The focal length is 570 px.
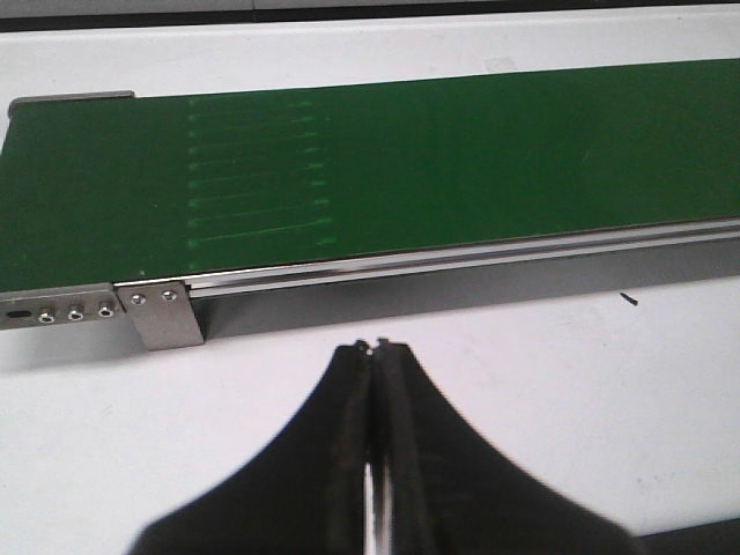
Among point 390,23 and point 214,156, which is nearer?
point 214,156

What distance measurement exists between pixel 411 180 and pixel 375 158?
2.9 cm

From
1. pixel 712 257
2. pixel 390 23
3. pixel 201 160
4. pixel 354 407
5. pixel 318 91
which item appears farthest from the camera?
pixel 390 23

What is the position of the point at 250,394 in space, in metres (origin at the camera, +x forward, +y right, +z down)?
(0.343, -0.072, 0.084)

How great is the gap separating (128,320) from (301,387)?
0.394ft

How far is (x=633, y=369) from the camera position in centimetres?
36.8

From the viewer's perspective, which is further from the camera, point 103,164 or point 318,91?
point 318,91

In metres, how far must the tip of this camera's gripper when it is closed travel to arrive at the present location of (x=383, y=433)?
0.02

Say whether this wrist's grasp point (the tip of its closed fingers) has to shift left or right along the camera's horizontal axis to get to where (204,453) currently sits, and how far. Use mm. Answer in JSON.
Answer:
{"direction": "left", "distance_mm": 93}

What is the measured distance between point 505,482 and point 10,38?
62.2cm

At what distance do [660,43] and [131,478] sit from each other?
0.61m

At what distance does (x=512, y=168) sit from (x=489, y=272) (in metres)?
0.08

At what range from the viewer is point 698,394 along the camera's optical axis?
360 millimetres

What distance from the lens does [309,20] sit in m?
0.58

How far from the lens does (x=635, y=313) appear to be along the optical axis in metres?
0.39

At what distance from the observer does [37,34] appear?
53.5 cm

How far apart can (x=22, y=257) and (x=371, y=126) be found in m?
0.22

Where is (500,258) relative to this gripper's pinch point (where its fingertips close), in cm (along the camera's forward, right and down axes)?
(22.3, 7.7, -3.0)

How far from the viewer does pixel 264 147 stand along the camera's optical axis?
0.36 meters

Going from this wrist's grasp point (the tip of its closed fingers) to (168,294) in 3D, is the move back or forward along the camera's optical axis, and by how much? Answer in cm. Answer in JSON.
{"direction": "forward", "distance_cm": 19.2}

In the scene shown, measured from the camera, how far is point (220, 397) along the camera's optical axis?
34.1cm

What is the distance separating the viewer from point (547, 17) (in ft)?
1.99

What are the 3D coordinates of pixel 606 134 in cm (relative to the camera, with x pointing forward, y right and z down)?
(39.0, 16.0, -8.1)

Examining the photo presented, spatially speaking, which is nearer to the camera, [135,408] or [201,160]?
[135,408]

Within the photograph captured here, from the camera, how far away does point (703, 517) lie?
0.32m

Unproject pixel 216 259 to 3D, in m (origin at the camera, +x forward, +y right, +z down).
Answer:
(0.311, -0.084, 0.003)

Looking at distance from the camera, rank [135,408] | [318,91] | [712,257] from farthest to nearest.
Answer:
1. [712,257]
2. [318,91]
3. [135,408]
